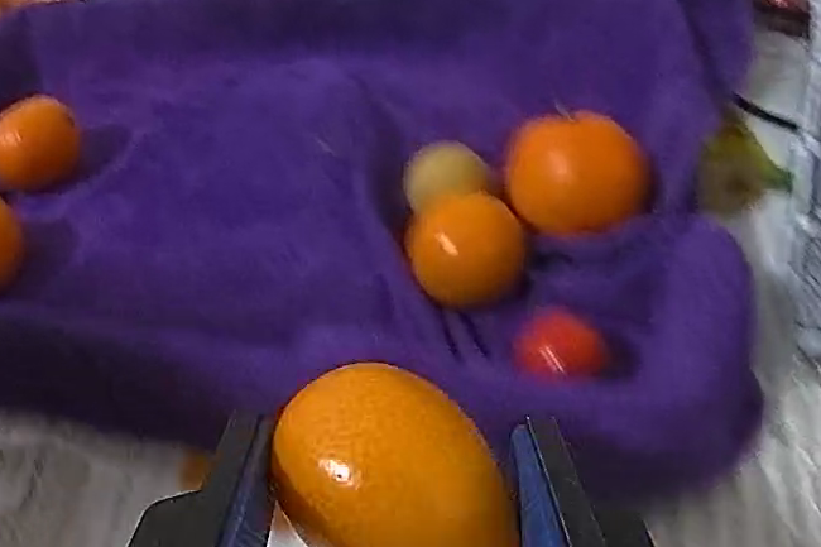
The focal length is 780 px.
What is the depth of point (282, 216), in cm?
26.4
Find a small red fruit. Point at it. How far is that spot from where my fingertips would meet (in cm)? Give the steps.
Where the fingertips would meet: pixel (399, 452), depth ~ 12.9 cm
Small red fruit: pixel (556, 345), depth ~ 18.4 cm
Forward = object depth - fingertip depth = 18.4 - 12.9 = 5.5 cm
Right of the fingertips ~ 3.8 cm
Down from the fingertips ~ -1.1 cm
Distance = sqrt(forward**2 + right**2 + down**2) = sqrt(5.5**2 + 3.8**2 + (-1.1)**2) = 6.8 cm
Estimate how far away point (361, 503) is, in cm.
10.3
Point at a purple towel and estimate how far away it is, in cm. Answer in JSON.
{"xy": [220, 253], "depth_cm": 25.5}
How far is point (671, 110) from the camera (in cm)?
23.9
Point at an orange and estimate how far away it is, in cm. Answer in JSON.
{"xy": [388, 481], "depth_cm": 10.4}
